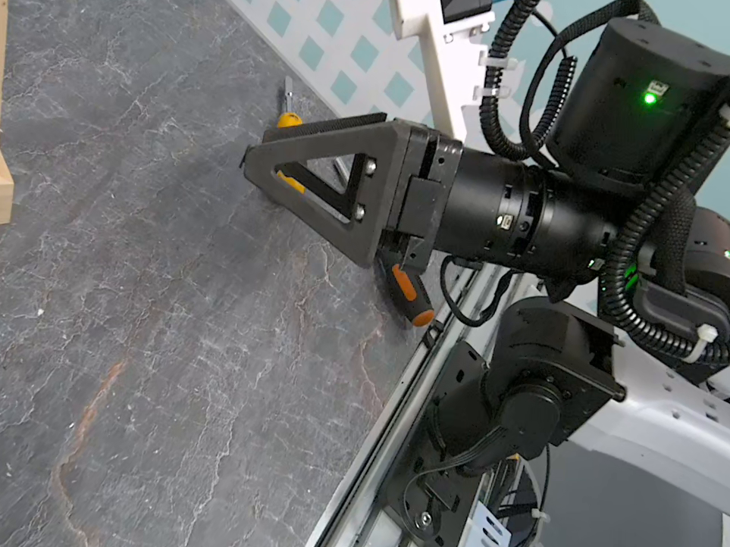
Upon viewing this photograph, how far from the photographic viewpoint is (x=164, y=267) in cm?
36.5

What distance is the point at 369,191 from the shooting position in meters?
0.25

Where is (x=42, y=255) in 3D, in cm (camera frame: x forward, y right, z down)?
(31.3, -21.4, -1.1)

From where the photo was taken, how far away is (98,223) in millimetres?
350

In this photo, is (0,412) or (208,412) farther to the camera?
(208,412)

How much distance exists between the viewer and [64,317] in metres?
0.30

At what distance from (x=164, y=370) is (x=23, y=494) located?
0.346 ft

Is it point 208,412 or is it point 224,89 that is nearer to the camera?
point 208,412

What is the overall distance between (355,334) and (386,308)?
0.06m

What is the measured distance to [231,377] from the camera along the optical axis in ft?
1.14

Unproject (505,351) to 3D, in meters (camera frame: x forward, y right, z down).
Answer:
(0.352, 0.092, 0.050)

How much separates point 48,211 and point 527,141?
1.012 feet

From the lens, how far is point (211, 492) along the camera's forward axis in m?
0.30

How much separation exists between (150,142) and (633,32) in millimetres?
347

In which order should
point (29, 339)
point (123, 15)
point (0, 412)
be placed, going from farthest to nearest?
point (123, 15) > point (29, 339) > point (0, 412)

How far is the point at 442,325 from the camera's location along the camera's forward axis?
0.51 meters

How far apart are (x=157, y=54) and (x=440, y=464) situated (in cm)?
43.7

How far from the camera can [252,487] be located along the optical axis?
0.31 metres

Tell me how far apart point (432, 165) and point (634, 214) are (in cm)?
10.0

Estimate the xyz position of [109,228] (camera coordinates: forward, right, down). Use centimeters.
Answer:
(35.4, -18.7, -3.1)

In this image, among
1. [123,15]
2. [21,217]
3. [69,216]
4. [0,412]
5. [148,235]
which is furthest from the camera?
[123,15]

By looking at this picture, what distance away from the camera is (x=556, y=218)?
284 mm

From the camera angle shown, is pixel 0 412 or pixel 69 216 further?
pixel 69 216
